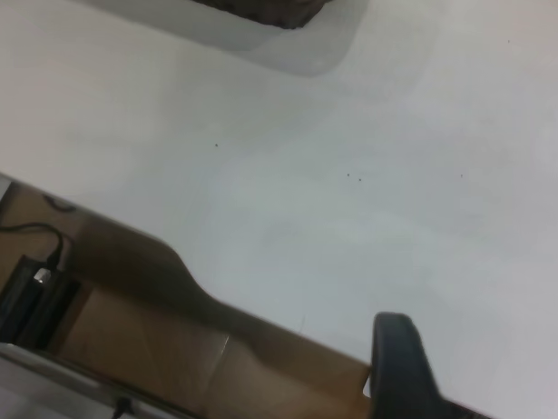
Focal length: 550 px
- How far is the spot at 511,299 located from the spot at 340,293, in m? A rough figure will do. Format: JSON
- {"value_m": 0.12}
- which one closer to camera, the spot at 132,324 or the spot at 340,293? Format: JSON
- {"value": "spot at 340,293"}
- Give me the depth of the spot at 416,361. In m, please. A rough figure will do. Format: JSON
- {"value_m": 0.10}
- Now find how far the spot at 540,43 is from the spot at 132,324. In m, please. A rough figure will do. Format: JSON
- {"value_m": 1.05}
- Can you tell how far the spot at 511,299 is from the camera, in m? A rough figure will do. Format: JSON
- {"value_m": 0.41}
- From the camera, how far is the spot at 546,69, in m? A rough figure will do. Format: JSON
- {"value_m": 0.46}
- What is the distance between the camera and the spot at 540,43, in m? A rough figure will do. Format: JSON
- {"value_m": 0.47}
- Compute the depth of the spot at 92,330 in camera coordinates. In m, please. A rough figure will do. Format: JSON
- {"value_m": 1.27}
